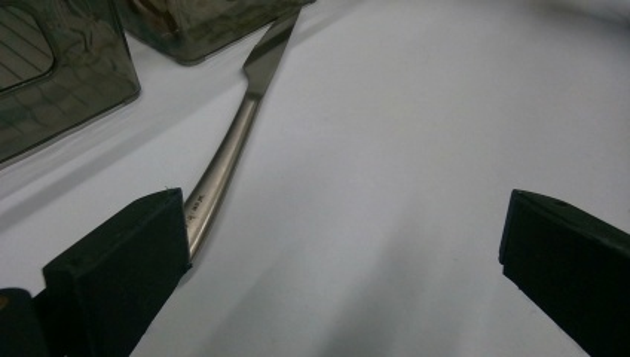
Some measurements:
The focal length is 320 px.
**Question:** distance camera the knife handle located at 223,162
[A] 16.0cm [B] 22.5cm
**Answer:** A

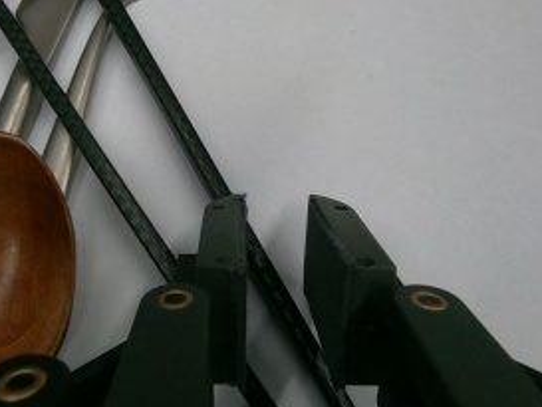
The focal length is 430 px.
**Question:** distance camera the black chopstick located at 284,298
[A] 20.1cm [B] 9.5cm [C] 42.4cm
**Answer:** B

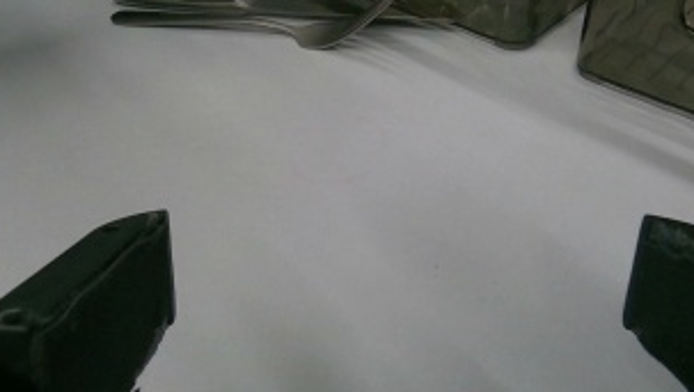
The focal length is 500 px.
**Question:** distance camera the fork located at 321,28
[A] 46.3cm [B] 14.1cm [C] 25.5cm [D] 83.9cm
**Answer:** C

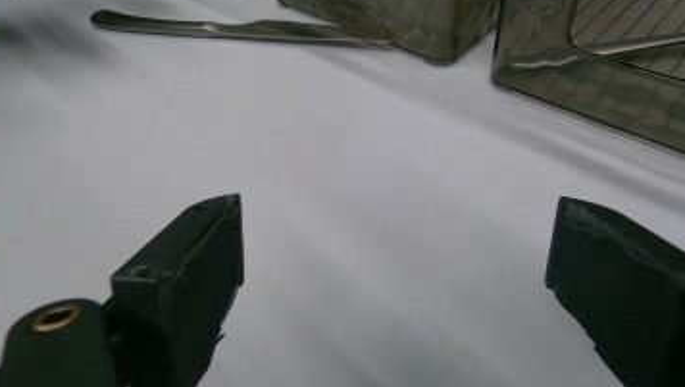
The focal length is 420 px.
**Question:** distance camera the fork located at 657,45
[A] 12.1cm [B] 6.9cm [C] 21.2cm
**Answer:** C

